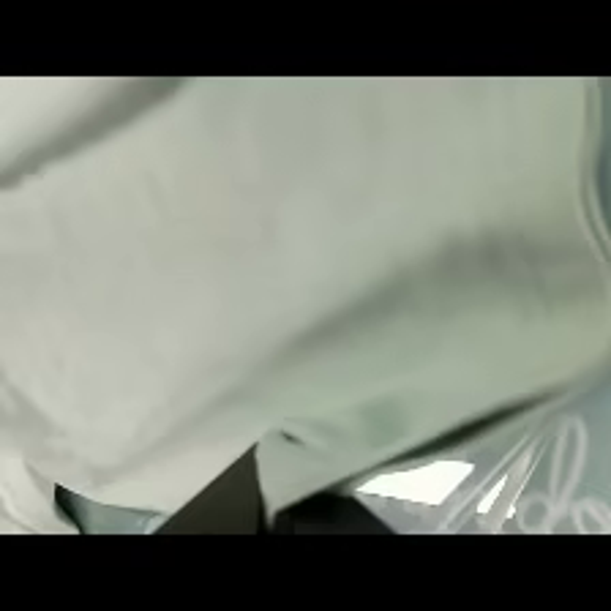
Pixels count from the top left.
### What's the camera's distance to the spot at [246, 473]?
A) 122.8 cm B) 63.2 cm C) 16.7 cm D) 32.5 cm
C

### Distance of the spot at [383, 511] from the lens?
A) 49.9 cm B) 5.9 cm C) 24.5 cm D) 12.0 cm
C

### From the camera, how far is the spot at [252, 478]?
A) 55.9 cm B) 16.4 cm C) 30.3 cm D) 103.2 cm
B

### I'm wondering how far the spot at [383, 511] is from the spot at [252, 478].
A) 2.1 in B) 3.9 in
B

